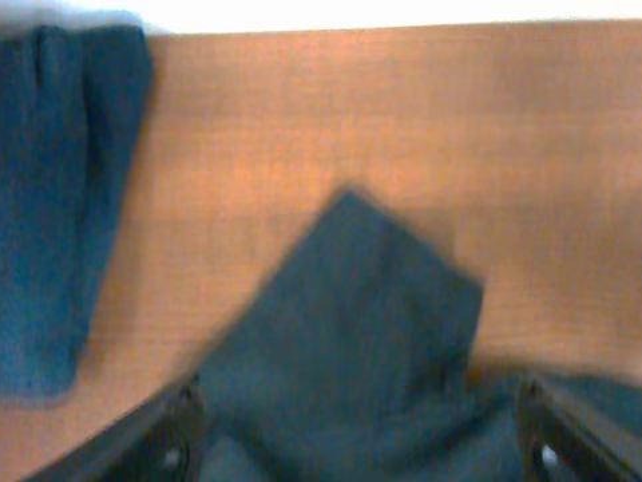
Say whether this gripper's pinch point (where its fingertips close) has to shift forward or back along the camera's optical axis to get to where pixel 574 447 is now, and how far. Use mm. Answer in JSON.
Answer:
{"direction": "back", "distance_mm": 28}

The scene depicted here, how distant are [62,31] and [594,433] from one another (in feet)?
1.25

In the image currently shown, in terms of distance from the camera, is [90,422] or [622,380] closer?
[622,380]

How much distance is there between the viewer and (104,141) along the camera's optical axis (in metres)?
0.30

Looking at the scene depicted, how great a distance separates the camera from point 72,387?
0.966 feet

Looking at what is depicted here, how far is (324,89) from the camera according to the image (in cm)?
32.3

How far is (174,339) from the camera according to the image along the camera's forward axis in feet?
0.97

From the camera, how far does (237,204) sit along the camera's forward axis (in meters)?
0.31

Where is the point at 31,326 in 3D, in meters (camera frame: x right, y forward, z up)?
(-0.160, 0.257, -0.047)

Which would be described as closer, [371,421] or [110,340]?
[371,421]

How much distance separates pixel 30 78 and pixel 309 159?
0.19 m

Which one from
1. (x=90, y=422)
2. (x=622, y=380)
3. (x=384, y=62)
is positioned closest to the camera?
(x=622, y=380)

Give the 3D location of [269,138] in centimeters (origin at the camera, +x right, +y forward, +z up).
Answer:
(-3.6, 31.9, 7.4)

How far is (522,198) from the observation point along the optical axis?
0.954ft

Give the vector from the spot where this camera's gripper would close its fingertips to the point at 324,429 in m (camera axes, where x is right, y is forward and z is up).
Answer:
(-0.006, 0.176, -0.083)

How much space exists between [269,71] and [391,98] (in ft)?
0.31

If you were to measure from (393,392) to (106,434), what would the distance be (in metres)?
0.23

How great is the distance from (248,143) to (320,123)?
5.4 cm

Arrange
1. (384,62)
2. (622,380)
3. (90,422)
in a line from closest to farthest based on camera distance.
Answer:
(622,380) → (90,422) → (384,62)

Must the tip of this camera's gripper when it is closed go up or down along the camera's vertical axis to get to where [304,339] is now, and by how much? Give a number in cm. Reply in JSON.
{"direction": "down", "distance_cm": 3.0}

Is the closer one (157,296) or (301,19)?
(157,296)

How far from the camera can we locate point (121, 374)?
0.963 feet

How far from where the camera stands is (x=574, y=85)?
1.000 feet

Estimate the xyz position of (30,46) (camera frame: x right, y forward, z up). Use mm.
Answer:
(-197, 314, 132)

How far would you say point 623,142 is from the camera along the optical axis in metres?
0.29

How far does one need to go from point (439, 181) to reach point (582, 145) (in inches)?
4.26

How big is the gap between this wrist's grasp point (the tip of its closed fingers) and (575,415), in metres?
0.04
